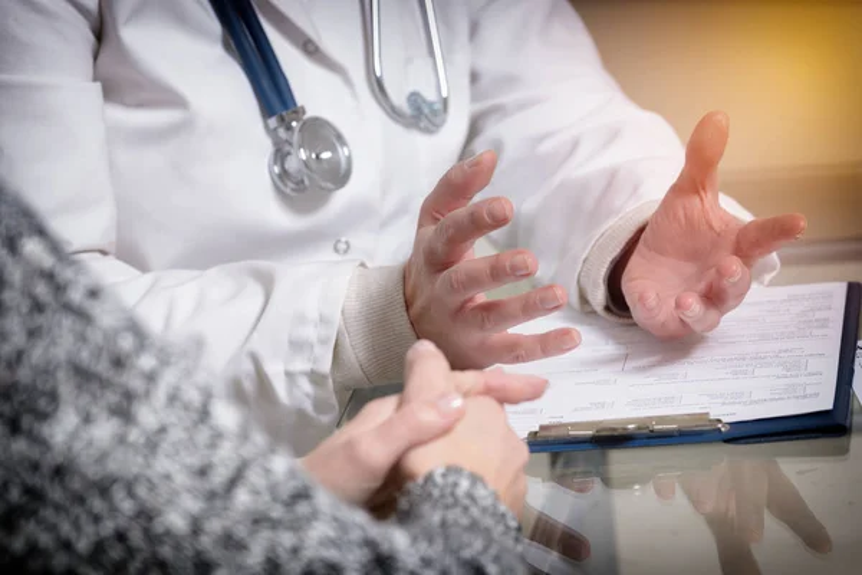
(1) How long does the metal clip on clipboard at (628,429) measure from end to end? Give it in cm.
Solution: roughly 11.5 centimeters
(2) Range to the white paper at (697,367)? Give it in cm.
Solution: roughly 89.7 centimeters
